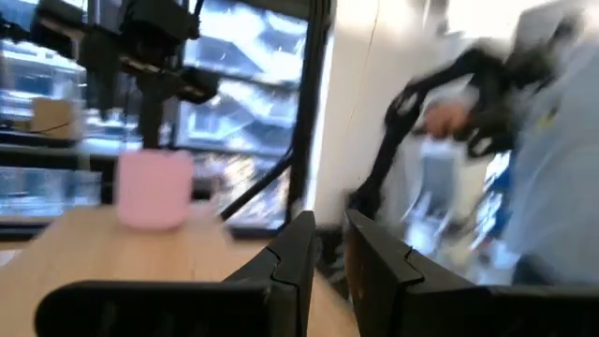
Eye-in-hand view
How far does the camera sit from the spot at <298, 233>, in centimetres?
8.2 centimetres

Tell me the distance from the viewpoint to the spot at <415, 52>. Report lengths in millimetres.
3393 millimetres

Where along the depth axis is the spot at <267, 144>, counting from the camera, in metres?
3.431 metres

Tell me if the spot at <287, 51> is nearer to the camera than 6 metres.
Yes

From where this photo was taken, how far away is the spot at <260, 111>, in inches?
132.3 inches

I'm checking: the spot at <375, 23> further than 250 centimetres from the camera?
Yes

